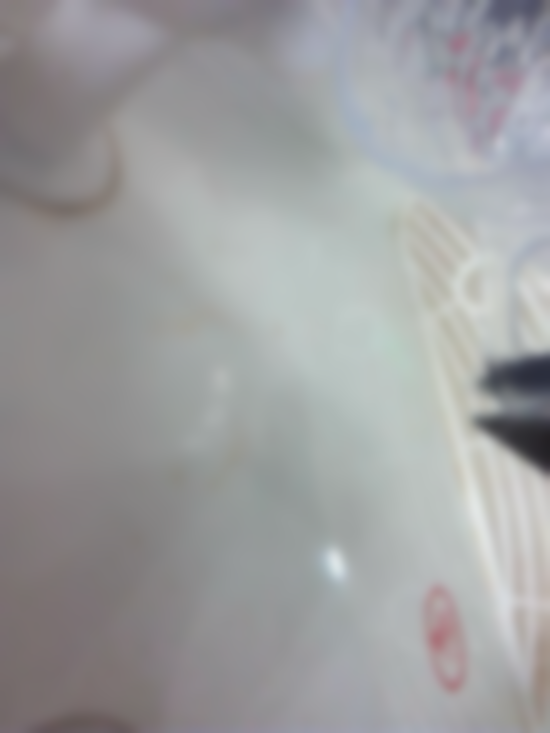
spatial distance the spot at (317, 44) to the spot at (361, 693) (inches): 5
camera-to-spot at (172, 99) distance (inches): 5
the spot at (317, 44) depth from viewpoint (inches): 3
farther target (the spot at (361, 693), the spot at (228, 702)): spot at (361, 693)
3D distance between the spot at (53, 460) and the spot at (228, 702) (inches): 2
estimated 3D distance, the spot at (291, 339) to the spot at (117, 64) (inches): 3
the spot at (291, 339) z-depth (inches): 5
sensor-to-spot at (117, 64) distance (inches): 3
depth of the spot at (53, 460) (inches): 3
